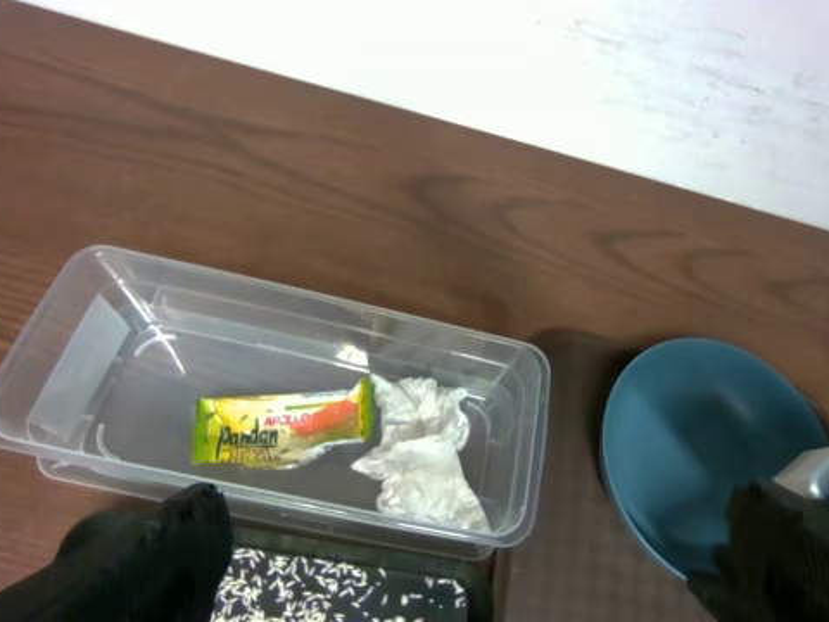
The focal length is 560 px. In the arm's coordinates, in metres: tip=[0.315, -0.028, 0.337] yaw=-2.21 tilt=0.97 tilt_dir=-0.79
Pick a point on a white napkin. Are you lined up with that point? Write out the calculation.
White napkin: pixel (427, 493)
Spot straight below the gripper: (363, 590)
Error right in the picture ~ 0.036 m
Error up in the picture ~ 0.062 m
Picture right, in the arm's axes = (cos(yaw), sin(yaw)) = (cos(-2.21), sin(-2.21)) = (-0.597, -0.803)
Picture up, in the arm's axes = (-sin(yaw), cos(yaw)) = (0.803, -0.597)
Move = error right * picture right + error up * picture up = 0.036 * (-0.597, -0.803) + 0.062 * (0.803, -0.597) = (0.028, -0.066) m
Target = tip + move = (0.315, -0.028) + (0.028, -0.066) = (0.343, -0.094) m
Length of the move = sqrt(0.028**2 + (-0.066)**2) = 0.072 m
Lined up (within 0.02 m)? 0.072 >= 0.02, so no
